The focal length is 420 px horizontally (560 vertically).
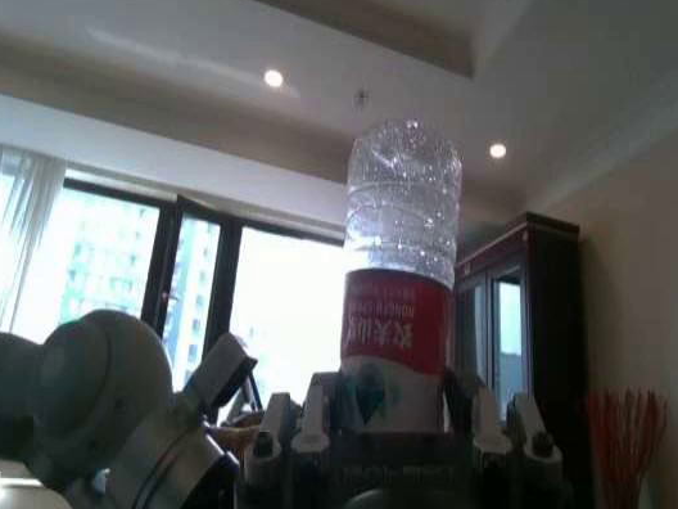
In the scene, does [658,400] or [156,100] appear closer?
[658,400]

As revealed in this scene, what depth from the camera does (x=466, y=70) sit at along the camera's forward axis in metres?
1.923

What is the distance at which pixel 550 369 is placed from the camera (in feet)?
6.684

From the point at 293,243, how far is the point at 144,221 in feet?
3.622

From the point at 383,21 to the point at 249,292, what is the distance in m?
1.966

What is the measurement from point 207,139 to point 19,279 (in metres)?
1.487

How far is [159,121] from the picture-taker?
2488 mm

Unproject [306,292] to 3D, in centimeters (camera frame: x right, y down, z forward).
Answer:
(-25.9, 22.8, 340.4)

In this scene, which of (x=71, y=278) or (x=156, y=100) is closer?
(x=156, y=100)

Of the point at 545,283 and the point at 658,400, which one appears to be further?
the point at 545,283

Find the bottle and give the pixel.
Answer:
[399, 282]

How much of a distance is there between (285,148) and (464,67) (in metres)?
1.167

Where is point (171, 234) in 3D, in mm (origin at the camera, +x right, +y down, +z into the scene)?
(-1227, -111, 3147)

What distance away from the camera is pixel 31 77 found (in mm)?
2384

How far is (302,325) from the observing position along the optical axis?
335.6 cm

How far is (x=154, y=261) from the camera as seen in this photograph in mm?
3121

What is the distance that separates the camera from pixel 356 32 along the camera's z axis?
185.0cm

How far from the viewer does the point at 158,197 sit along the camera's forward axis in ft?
10.464
